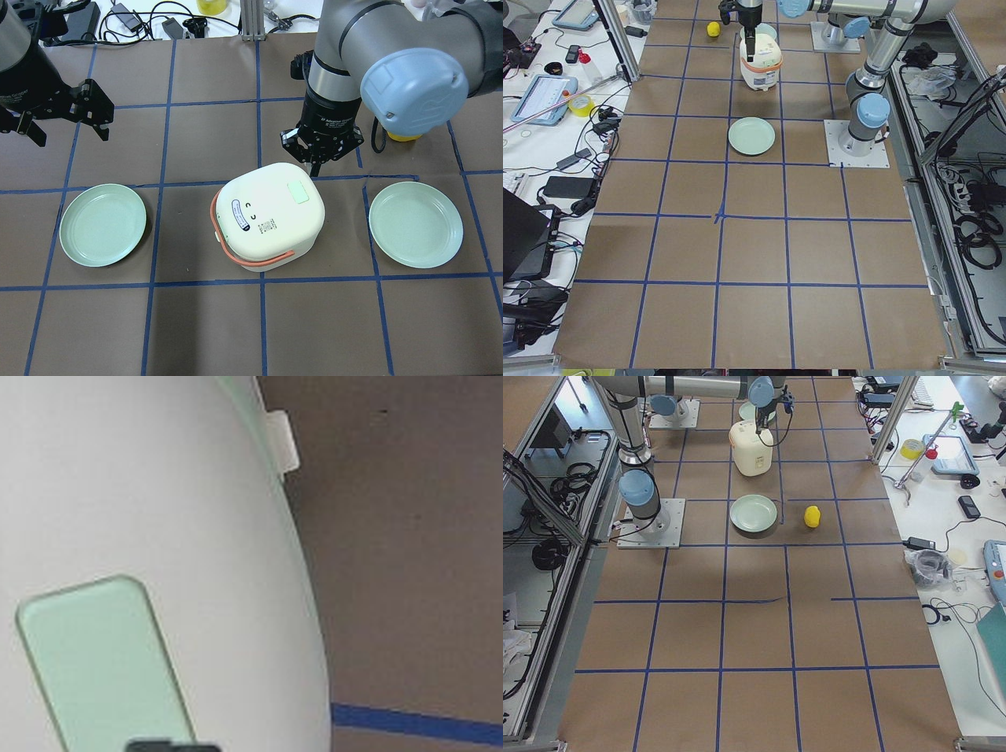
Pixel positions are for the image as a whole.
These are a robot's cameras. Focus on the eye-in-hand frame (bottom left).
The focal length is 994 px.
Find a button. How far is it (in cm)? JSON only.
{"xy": [104, 684], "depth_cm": 19.1}
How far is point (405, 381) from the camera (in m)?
0.350
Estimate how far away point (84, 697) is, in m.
0.192
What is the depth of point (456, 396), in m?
0.350
